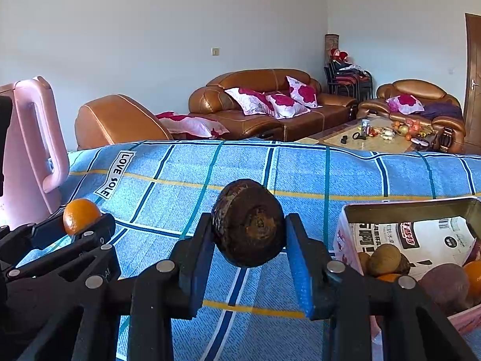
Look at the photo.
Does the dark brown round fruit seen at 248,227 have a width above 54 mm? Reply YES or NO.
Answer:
NO
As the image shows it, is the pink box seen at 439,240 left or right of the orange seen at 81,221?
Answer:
right
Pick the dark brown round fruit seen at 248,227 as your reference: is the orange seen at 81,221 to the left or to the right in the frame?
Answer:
left
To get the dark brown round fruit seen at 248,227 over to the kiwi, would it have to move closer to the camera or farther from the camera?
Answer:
farther
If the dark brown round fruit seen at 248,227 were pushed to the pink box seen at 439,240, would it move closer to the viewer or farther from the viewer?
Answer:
farther
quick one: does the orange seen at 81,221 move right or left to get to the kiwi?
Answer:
right
